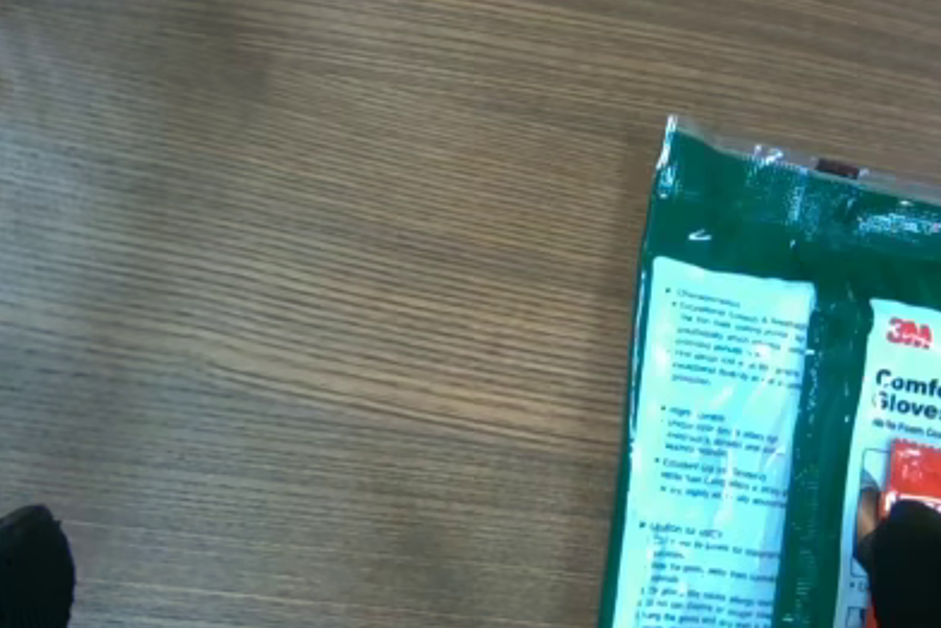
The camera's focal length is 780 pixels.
Input: Q: lateral offset of the green packet at column 827, row 319 from the end effector's fingertips.
A) right by 0.108 metres
B) left by 0.108 metres
Output: A
Input: Along the approach direction, how far is the green packet at column 827, row 319 past the fingertips?
A) 0.138 metres
B) 0.093 metres
Output: A
